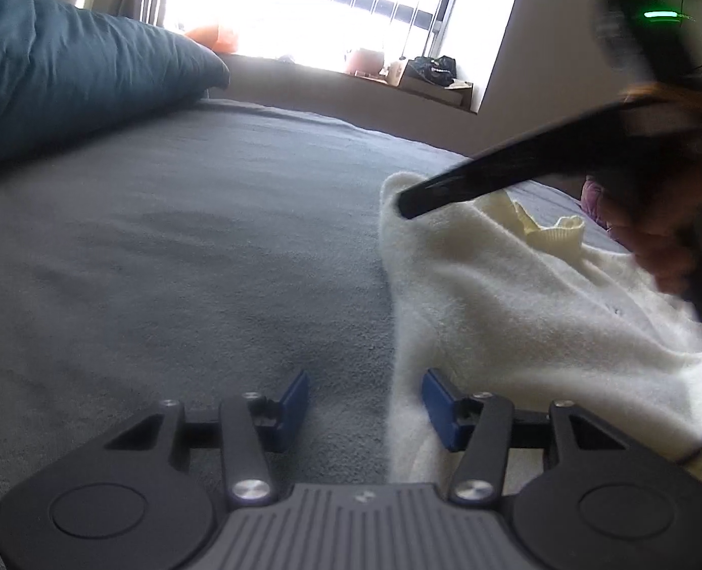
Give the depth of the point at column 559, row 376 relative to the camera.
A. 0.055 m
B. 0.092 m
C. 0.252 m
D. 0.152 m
D
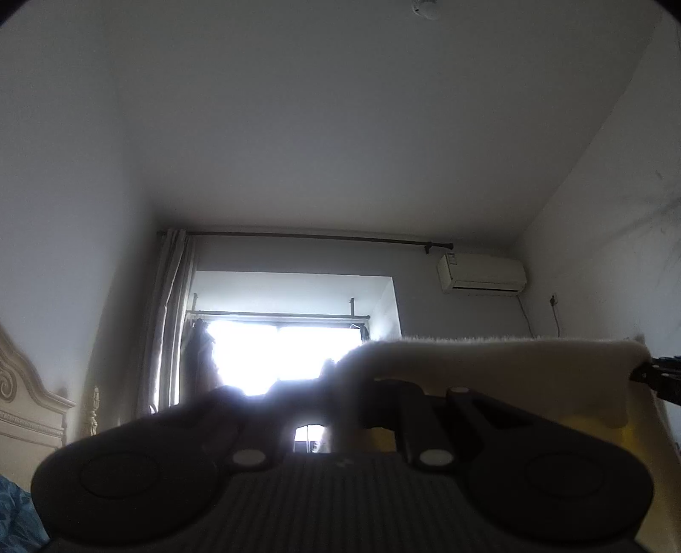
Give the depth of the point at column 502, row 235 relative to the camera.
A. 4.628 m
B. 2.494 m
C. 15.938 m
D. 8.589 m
B
